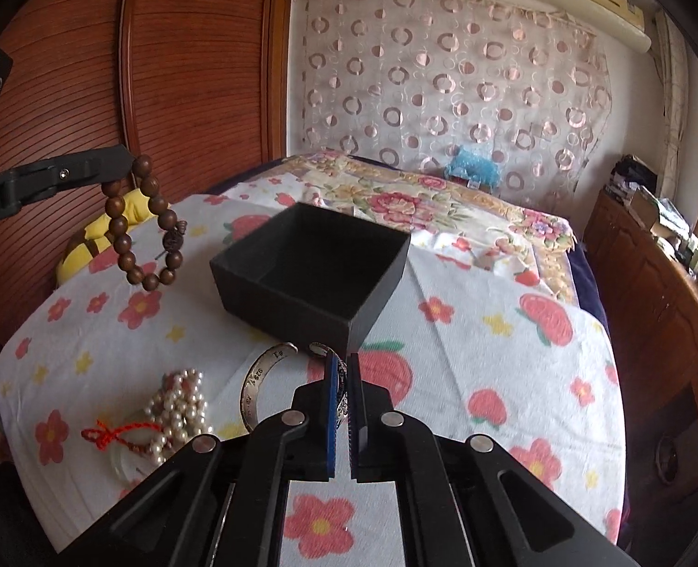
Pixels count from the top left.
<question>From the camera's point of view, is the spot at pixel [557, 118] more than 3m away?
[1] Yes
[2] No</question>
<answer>2</answer>
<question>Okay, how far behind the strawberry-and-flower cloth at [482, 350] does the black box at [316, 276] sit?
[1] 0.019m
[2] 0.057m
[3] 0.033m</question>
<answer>2</answer>
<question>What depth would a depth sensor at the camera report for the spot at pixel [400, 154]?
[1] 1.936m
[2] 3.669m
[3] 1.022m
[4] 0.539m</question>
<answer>1</answer>
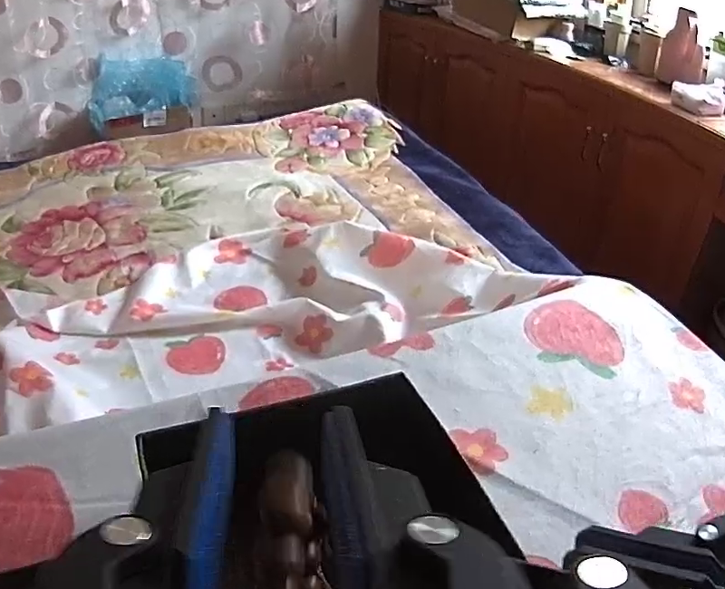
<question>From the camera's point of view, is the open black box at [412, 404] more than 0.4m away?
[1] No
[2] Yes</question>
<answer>1</answer>
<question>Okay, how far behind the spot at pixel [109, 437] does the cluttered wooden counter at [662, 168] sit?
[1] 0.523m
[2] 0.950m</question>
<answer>2</answer>
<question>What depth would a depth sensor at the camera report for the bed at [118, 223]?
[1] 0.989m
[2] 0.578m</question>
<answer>1</answer>
